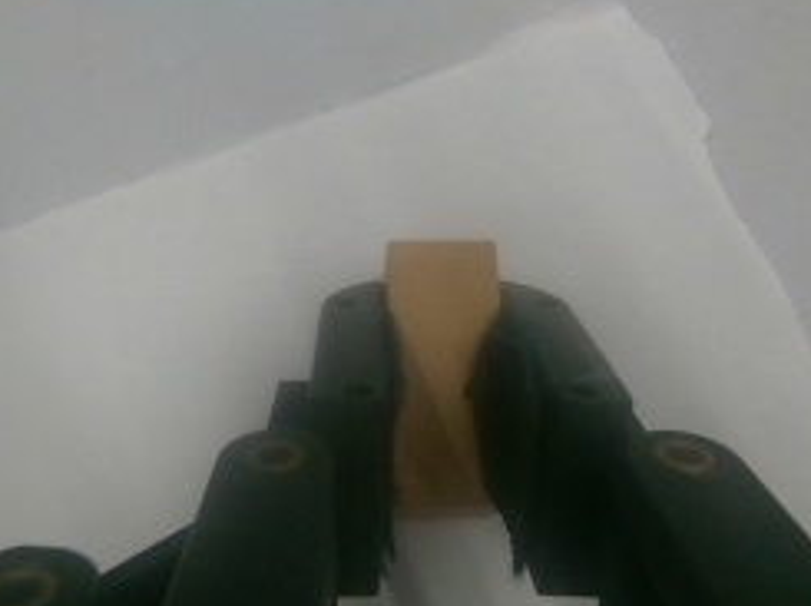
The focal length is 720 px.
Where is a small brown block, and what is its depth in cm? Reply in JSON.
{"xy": [441, 369], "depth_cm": 9.3}
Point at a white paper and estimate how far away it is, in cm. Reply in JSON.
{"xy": [173, 342], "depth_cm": 11.6}
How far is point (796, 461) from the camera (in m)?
0.115
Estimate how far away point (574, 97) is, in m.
0.135
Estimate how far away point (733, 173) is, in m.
0.132
